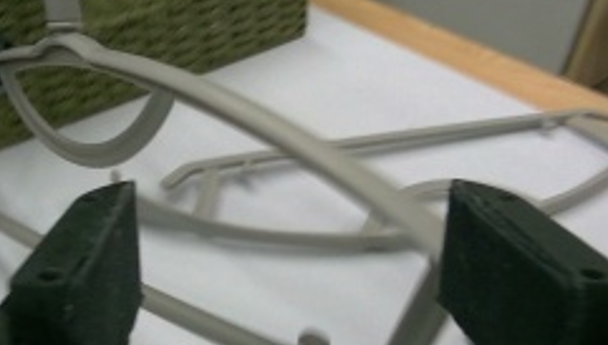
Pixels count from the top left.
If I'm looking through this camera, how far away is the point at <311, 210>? 35.9 centimeters
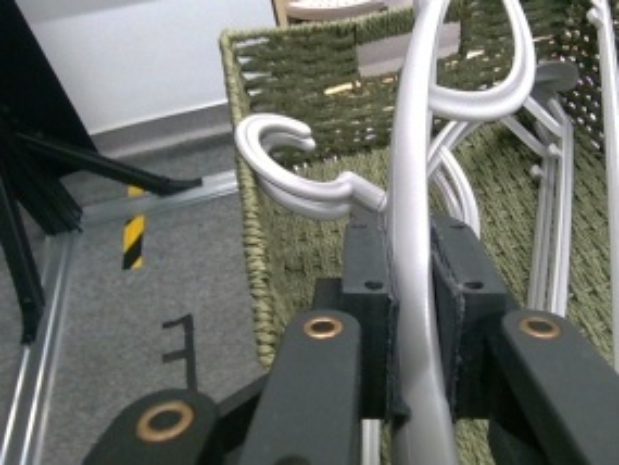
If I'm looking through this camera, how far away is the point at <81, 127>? 121.1 centimeters
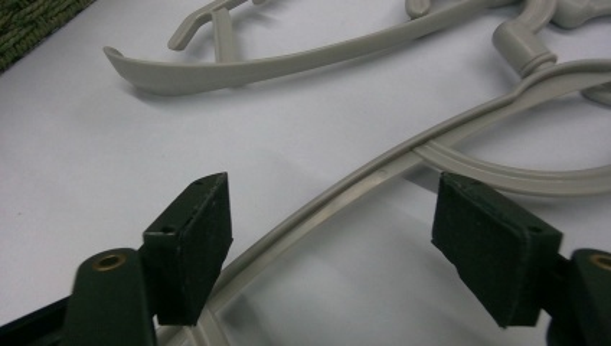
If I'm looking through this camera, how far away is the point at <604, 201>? 11.2 centimeters
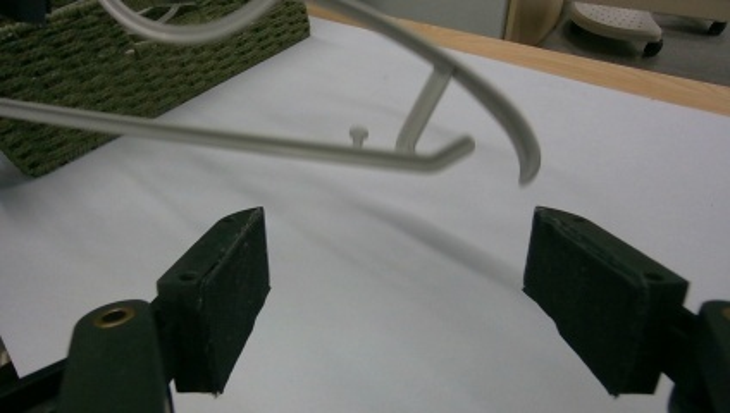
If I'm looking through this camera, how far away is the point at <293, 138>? 34.4 centimeters
